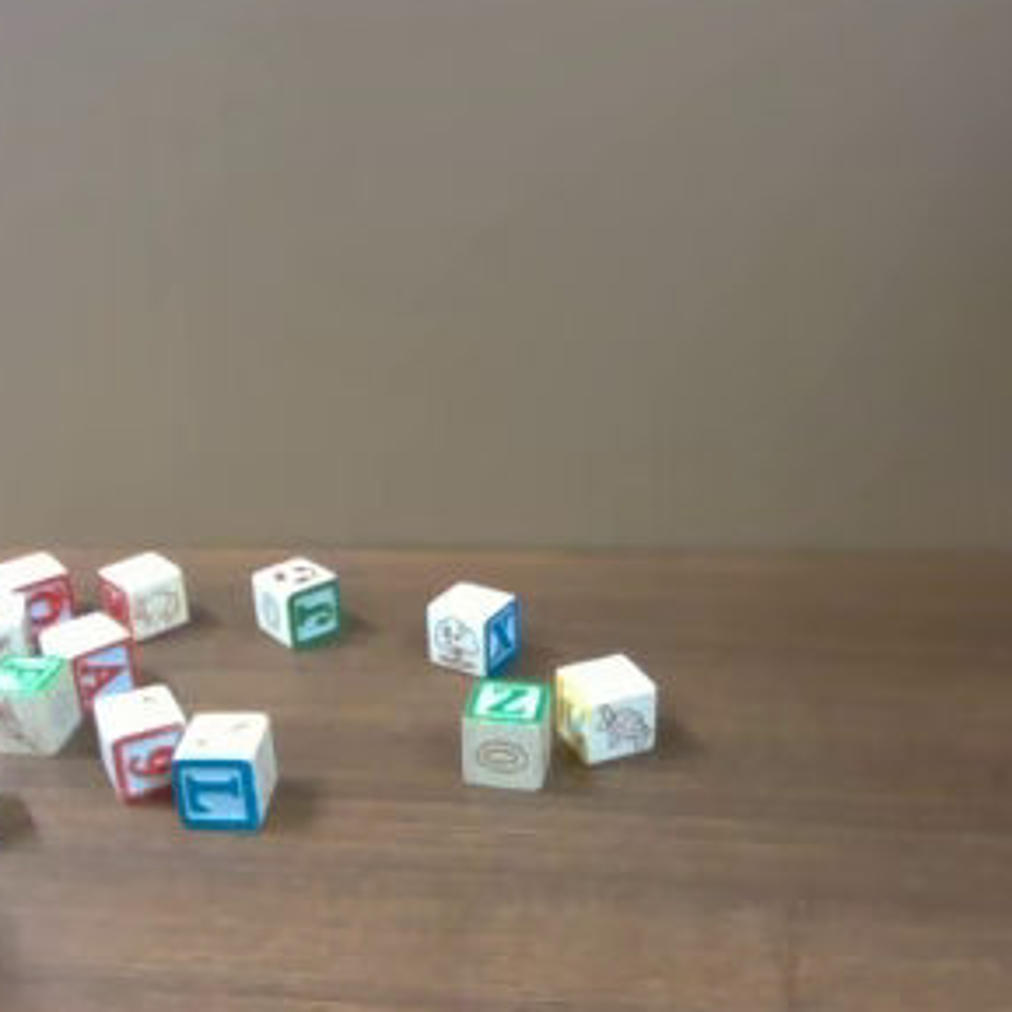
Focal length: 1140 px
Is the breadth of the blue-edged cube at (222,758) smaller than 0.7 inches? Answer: nope
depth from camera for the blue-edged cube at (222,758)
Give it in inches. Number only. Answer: 16.1
